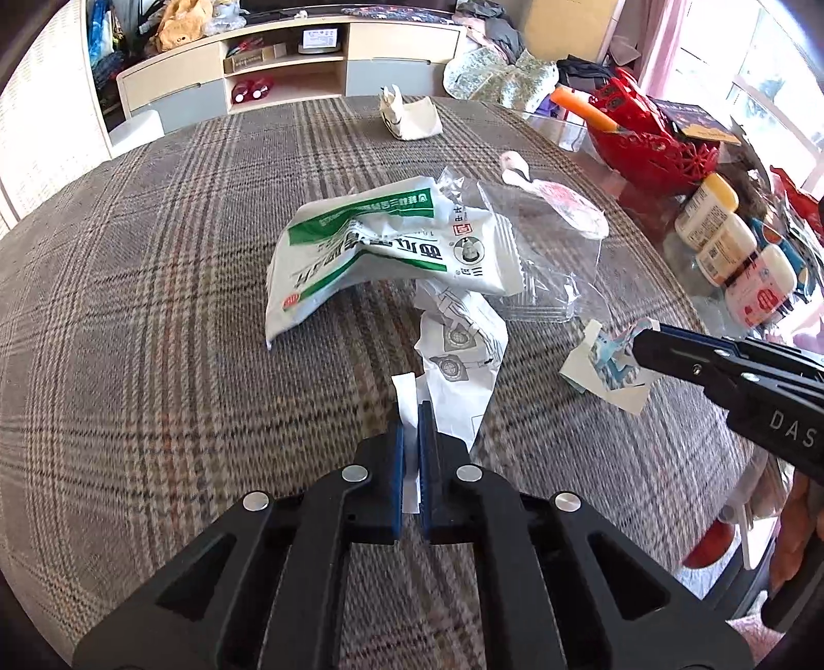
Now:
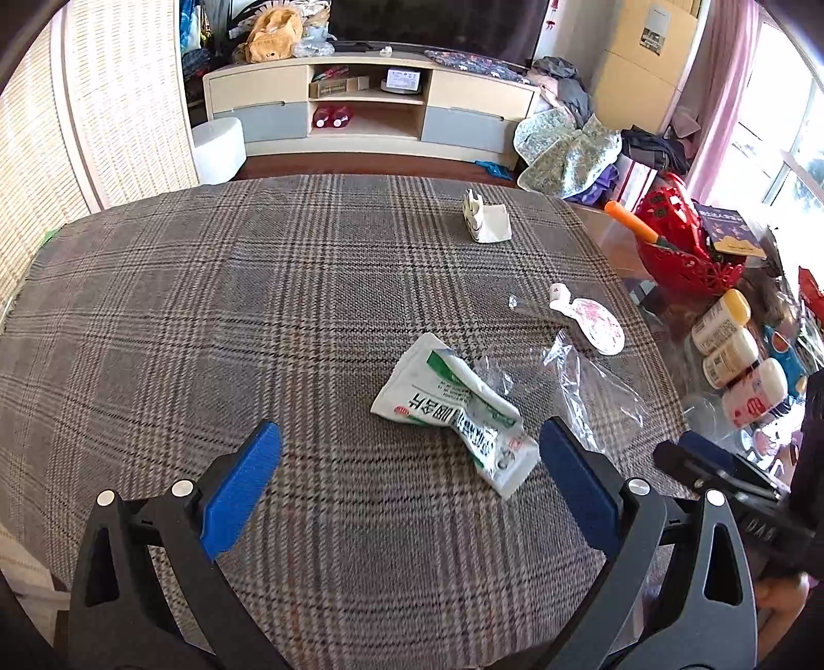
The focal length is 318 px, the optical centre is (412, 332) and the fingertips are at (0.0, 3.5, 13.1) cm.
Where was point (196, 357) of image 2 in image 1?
[73, 334]
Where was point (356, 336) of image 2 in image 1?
[244, 258]
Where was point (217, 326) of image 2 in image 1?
[94, 291]
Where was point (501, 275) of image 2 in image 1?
[435, 167]
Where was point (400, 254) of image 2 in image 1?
[304, 163]
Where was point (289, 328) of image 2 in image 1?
[165, 268]
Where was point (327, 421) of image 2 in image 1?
[205, 376]
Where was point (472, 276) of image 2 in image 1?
[397, 170]
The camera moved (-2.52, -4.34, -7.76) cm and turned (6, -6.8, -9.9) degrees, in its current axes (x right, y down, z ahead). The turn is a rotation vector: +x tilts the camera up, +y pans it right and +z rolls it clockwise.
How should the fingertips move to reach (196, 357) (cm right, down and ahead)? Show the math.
Same point in image 1: (73, 334)
Lens distortion: too large to triangulate
Estimated depth ≈ 22.0 cm
Right of the camera ≈ -18.1 cm
Down from the camera ≈ 2.1 cm
Offset = (right, down, depth) − fingertips = (-18.1, 2.1, 22.0) − (0.0, 3.5, 13.1) = (-18.1, -1.4, 8.9) cm
Would closing now pinch that exact spot? no
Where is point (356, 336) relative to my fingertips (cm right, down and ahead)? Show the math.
Same point in image 1: (244, 258)
Lens distortion: too large to triangulate
Estimated depth ≈ 25.3 cm
Right of the camera = (x − centre x) × depth ÷ focal length = (356 − 412) × 25.3 ÷ 318 = -4.5 cm
Down from the camera = (y − centre y) × depth ÷ focal length = (336 − 332) × 25.3 ÷ 318 = 0.3 cm
Offset = (right, down, depth) − fingertips = (-4.5, 0.3, 25.3) − (0.0, 3.5, 13.1) = (-4.5, -3.2, 12.2) cm
Would closing now pinch that exact spot? no
